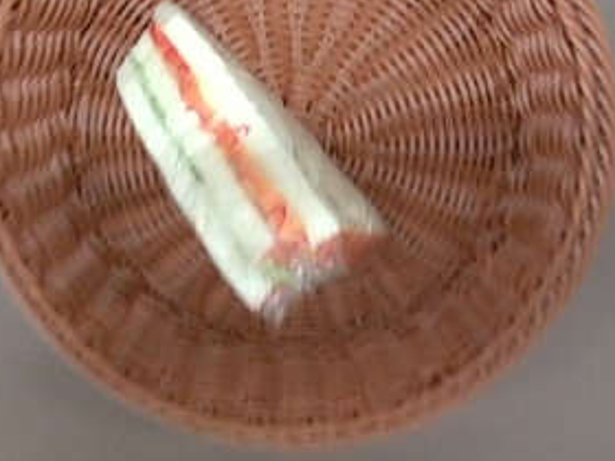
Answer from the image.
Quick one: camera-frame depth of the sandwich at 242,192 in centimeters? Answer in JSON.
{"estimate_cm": 33.4}
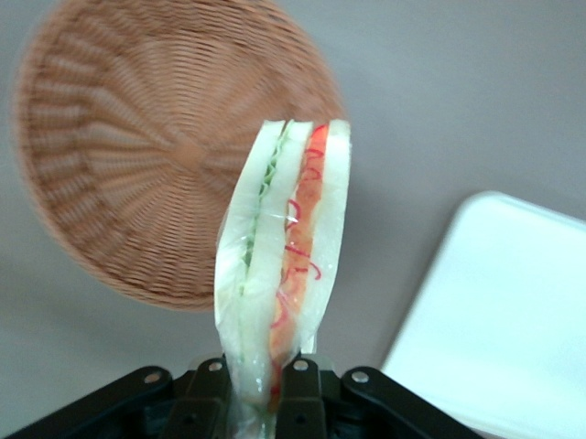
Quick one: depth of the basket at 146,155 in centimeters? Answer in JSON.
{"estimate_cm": 35.2}
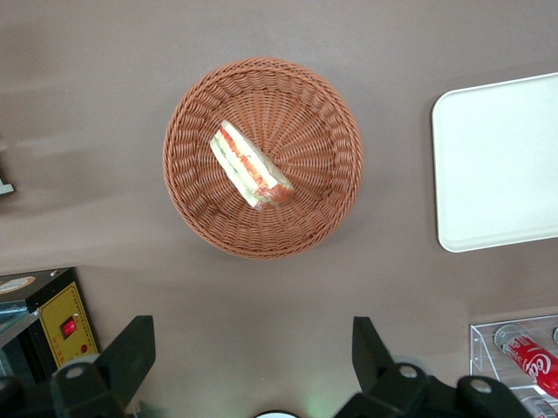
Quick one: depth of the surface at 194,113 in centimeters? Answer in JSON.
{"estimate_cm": 49.5}
